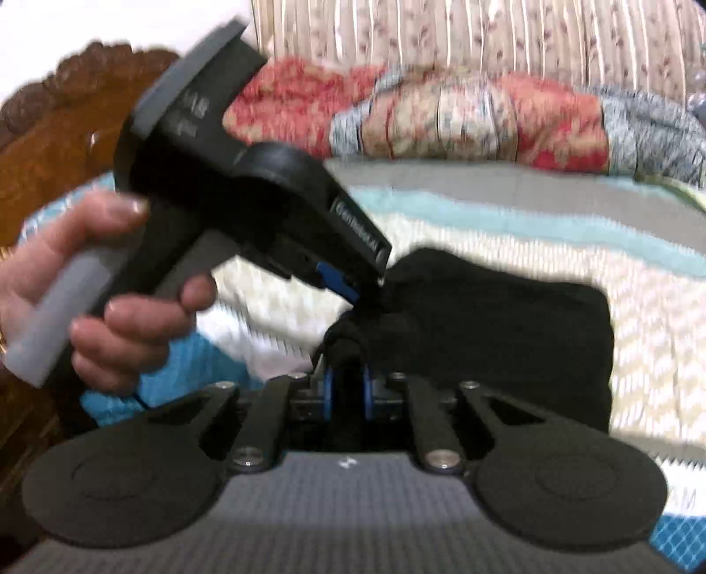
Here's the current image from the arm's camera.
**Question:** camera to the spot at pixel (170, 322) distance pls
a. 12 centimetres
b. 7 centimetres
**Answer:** a. 12 centimetres

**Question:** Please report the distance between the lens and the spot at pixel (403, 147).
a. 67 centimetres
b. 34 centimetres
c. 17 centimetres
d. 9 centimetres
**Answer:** a. 67 centimetres

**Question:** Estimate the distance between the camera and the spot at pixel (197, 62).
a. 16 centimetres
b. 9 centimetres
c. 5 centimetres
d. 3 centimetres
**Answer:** b. 9 centimetres

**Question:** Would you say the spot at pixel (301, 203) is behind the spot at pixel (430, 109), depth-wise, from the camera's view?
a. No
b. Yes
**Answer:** a. No

